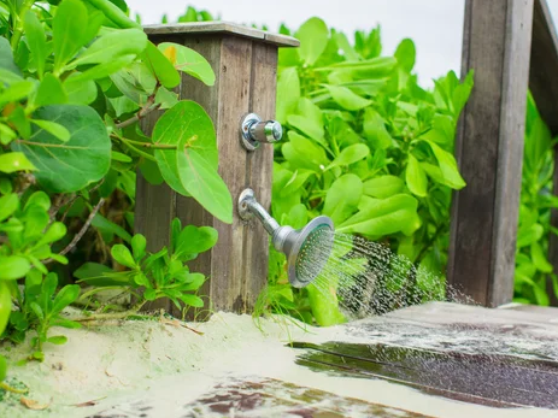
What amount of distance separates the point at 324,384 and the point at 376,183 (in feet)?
3.06

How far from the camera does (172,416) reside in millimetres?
1027

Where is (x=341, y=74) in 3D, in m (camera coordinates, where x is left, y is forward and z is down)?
(-0.20, 2.27, -0.42)

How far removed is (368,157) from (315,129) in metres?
0.27

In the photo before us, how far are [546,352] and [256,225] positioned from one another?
67cm

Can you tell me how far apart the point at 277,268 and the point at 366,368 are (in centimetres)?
43

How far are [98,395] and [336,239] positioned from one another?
0.82 meters

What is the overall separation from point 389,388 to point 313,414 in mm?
198

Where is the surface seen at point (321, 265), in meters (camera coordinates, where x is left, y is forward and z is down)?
(-0.09, 1.57, 0.12)

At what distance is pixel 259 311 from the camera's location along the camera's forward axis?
5.14ft

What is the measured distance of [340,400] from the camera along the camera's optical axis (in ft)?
3.64

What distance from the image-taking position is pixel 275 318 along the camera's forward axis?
1605mm

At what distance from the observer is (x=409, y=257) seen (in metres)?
2.23

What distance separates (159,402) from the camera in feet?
3.56

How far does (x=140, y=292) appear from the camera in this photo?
154cm

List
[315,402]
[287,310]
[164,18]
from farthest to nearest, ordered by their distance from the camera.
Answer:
[164,18]
[287,310]
[315,402]

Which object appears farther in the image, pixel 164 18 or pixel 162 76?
pixel 164 18

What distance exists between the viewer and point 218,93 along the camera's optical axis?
147cm

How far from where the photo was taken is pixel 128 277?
141 centimetres

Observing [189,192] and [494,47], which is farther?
[494,47]

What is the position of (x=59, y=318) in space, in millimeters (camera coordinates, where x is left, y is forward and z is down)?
(352, 1189, 176)

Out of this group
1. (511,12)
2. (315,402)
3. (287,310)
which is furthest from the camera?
(511,12)

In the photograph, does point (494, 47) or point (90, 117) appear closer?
point (90, 117)
